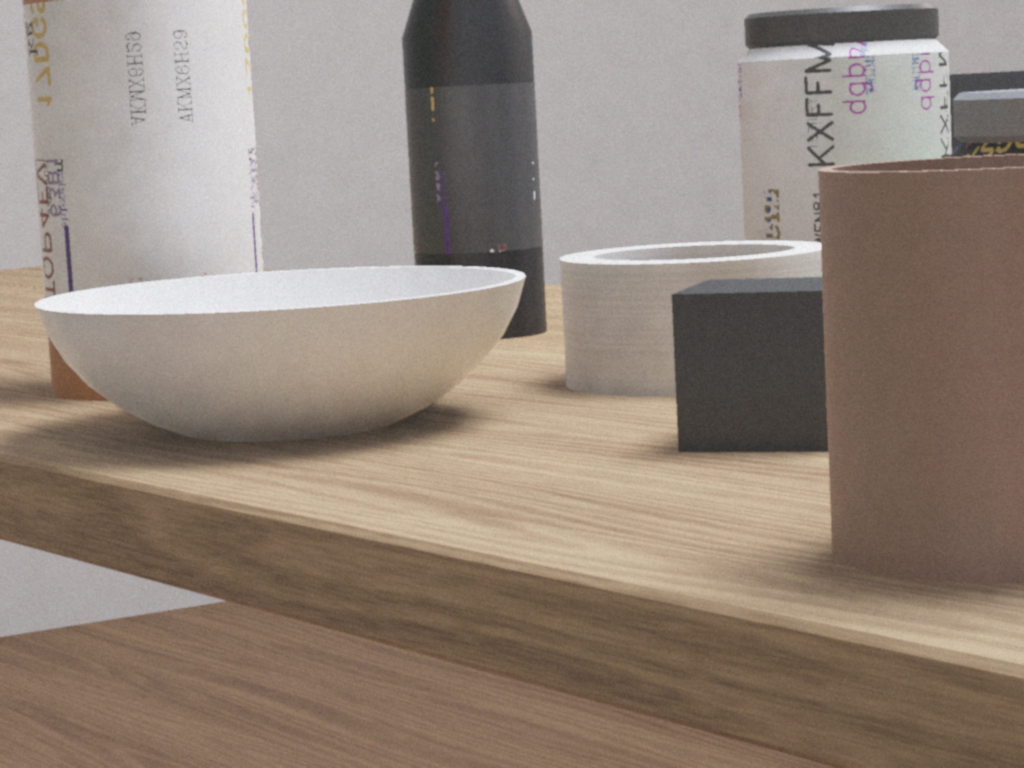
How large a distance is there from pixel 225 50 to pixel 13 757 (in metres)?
2.445

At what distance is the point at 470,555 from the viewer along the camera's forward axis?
588mm

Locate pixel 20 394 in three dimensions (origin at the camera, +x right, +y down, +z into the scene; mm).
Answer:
(-199, 4, 970)

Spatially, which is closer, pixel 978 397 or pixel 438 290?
pixel 978 397

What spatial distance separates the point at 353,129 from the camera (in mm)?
4216

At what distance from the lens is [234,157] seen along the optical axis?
37.00 inches

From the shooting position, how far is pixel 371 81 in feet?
13.863

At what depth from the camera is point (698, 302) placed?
2.360 feet

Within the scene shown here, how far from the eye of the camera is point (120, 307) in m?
0.875

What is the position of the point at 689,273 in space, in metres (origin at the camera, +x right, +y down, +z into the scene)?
(0.063, -0.039, 0.850)

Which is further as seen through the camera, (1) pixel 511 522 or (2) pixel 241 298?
(2) pixel 241 298

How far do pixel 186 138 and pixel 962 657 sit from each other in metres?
0.530

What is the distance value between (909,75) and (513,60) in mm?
190

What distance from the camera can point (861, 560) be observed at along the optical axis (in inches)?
21.32

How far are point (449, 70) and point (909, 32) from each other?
21.1 centimetres

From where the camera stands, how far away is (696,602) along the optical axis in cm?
52.2

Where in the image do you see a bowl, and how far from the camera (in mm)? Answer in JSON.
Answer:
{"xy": [283, 348], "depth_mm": 751}

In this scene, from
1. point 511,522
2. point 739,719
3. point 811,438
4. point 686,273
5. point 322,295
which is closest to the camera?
point 739,719
